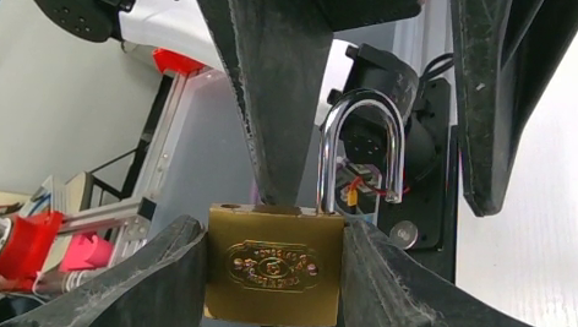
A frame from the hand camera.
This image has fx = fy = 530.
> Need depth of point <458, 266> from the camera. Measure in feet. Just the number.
1.5
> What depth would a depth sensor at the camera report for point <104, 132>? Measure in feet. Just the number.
8.0
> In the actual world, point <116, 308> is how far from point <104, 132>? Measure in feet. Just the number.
8.2
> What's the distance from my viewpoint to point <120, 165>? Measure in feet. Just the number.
7.9
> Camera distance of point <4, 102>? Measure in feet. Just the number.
7.0
